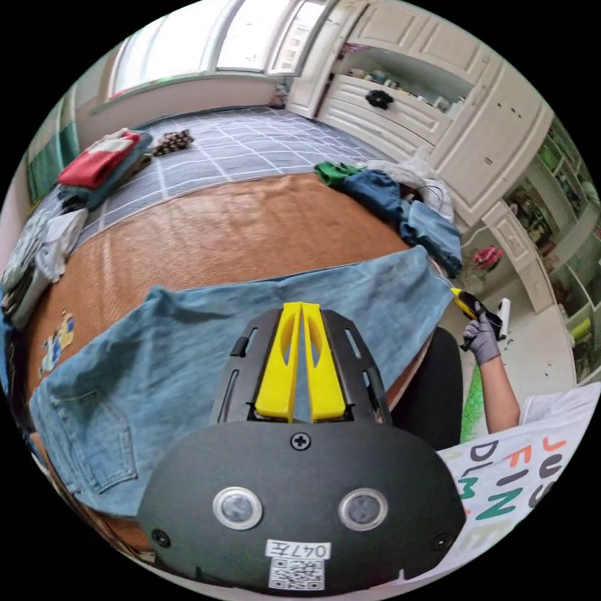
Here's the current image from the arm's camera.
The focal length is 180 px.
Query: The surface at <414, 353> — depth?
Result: about 0.483 m
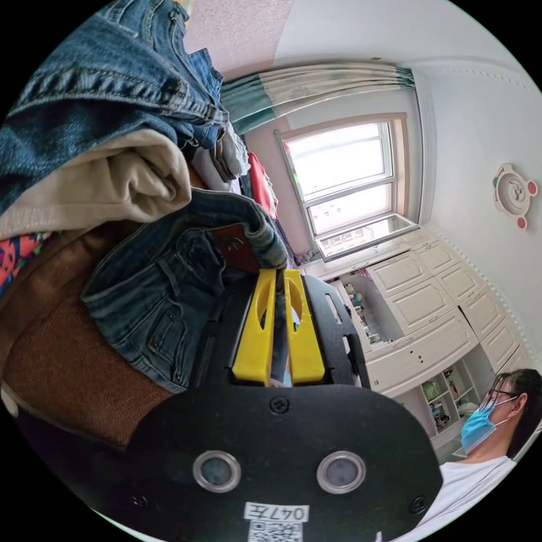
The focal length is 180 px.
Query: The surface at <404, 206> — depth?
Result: about 3.597 m
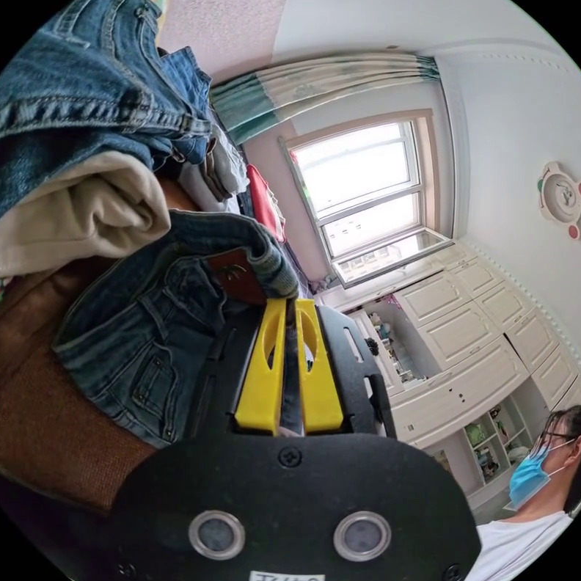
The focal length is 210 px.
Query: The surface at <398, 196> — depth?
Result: about 3.778 m
